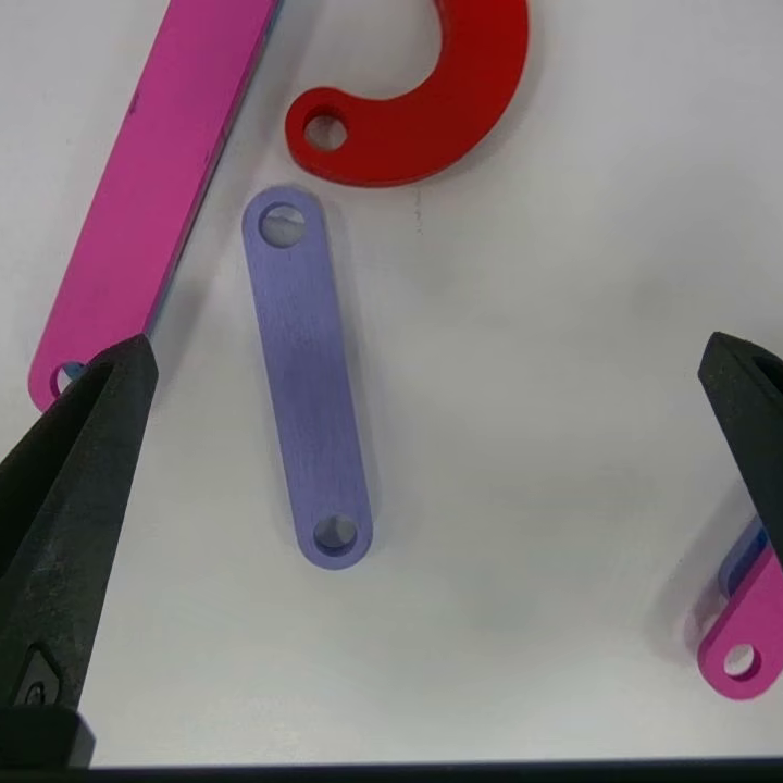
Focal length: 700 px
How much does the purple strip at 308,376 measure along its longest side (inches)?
approximately 3.5in
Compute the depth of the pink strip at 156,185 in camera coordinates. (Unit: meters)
approximately 0.148m
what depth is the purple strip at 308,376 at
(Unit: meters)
approximately 0.160m
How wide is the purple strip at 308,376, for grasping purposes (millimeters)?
approximately 19mm
